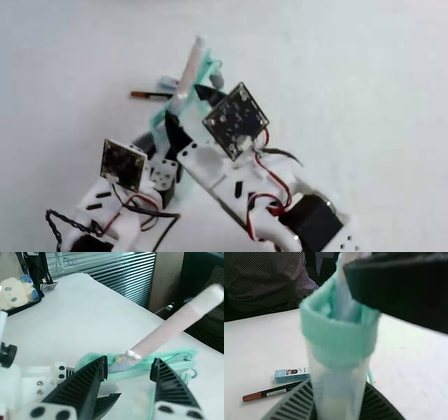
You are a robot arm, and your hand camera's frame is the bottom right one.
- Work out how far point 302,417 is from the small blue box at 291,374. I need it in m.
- The distance is about 0.23m.
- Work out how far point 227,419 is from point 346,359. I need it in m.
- The distance is about 0.26m.
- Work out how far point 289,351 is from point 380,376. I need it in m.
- The distance is about 0.18m.
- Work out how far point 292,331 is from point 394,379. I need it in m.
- The distance is about 0.24m.
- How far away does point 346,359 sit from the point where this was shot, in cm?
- It's 7cm away.
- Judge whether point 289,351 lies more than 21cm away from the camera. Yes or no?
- yes
